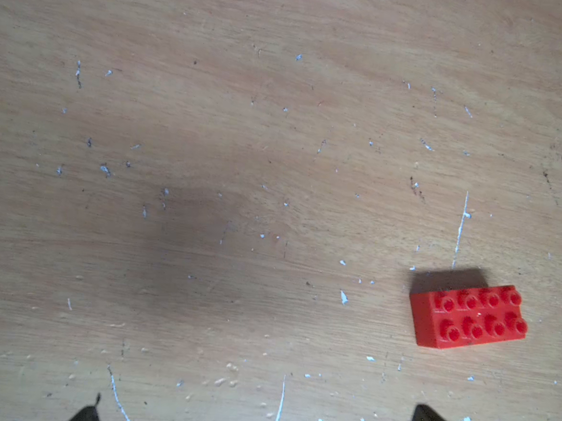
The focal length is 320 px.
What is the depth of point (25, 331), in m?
0.171
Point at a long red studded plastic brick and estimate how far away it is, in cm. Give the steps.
Location: (474, 316)
Edge pixels: (414, 323), (520, 310)
Size in the image = √((520 - 414)² + (323 - 310)²) = 107 px
Real size ≈ 6.8 cm
Distance = focal length · real size / size in the image = 320 · 6.8 / 107 = 20.3 cm
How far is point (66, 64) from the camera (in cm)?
20.3
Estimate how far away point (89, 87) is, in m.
0.202
